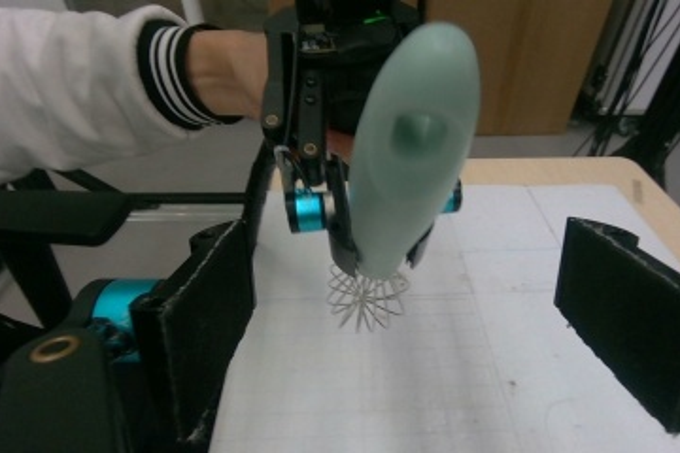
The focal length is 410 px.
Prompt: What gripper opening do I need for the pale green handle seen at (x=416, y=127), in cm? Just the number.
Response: 2.6

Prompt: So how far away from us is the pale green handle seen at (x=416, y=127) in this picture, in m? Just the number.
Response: 0.090

